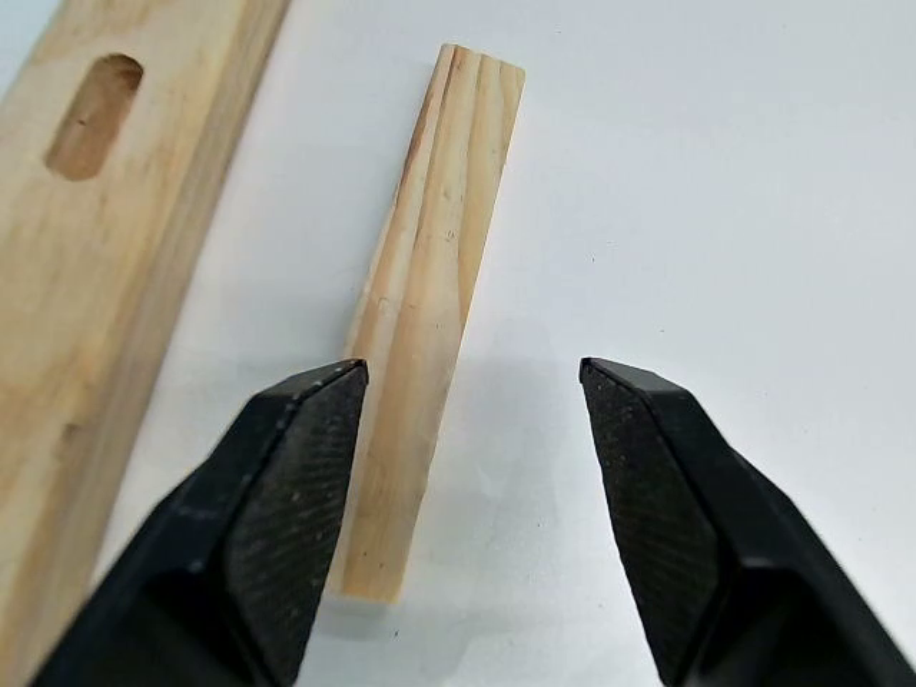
- Give me the range from the camera to the short crossbar.
1) 17.5 centimetres 2) 11.5 centimetres
- 2)
- What's the span of the short crossbar along its longest direction?
1) 15.2 centimetres 2) 7.7 centimetres
- 1)
- I'm curious how wide the short crossbar is.
1) 2.7 centimetres 2) 1.2 centimetres 3) 6.0 centimetres
- 1)
